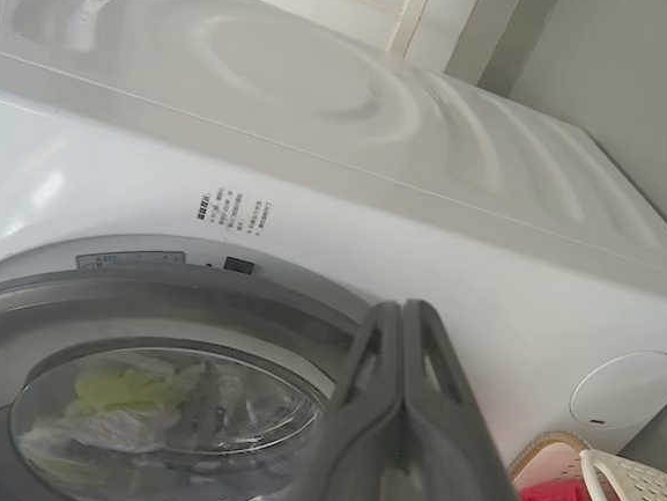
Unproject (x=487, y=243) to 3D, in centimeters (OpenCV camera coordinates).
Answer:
(10.9, -0.5, 39.3)

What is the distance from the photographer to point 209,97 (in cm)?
39.8

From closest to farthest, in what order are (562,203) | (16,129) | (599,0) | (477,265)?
(16,129) → (477,265) → (562,203) → (599,0)

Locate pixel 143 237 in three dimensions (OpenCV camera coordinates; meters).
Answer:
(-0.125, -0.009, 0.387)

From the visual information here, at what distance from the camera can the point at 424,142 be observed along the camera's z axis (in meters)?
0.463

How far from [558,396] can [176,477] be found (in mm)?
383

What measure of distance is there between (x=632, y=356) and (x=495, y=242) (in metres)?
0.188

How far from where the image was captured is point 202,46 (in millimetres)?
455

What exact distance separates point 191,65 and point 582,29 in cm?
69.7

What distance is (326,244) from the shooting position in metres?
0.394

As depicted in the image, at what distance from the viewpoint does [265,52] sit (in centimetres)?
48.3

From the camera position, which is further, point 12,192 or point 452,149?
point 452,149

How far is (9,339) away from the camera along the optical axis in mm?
406

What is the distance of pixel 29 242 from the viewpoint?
1.280ft

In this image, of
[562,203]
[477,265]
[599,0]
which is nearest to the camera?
[477,265]

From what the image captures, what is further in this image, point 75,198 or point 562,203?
point 562,203

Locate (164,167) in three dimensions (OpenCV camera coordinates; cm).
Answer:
(-10.4, -5.2, 35.8)

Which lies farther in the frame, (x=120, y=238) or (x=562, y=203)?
(x=562, y=203)

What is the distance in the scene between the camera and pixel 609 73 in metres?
0.761

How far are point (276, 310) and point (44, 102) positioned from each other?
18.4 cm

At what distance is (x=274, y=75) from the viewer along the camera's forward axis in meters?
0.456

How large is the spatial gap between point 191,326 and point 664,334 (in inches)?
14.72

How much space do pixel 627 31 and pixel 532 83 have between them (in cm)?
24.4
